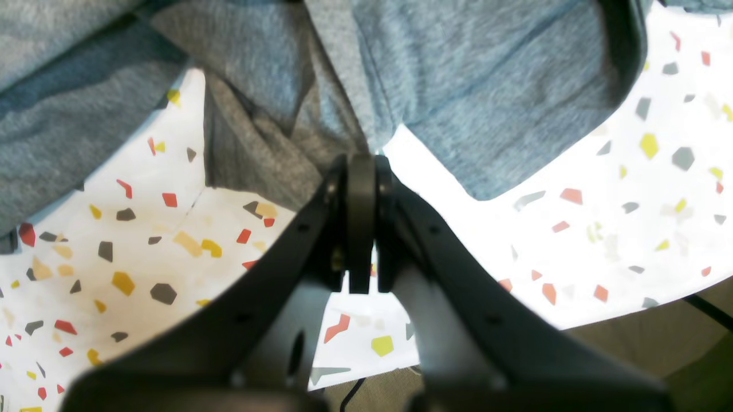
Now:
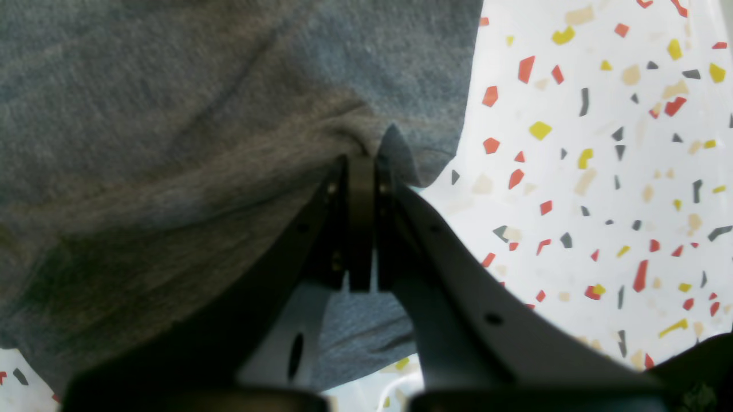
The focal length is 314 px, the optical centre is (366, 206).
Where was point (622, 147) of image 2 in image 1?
out of view
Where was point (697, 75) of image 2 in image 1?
out of view
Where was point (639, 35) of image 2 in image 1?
out of view
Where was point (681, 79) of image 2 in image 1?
out of view
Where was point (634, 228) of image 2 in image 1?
out of view
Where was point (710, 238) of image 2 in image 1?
out of view
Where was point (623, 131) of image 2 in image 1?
out of view
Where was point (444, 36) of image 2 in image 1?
out of view
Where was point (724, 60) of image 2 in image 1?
out of view
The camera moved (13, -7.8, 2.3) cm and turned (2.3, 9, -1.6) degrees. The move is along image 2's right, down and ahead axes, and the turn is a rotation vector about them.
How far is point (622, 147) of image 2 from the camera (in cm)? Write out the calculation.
Match in image 1: out of view, so can't triangulate
Estimated depth ≈ 18.2 cm
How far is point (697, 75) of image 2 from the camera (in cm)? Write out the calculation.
Match in image 1: out of view, so can't triangulate
Estimated depth ≈ 18.2 cm
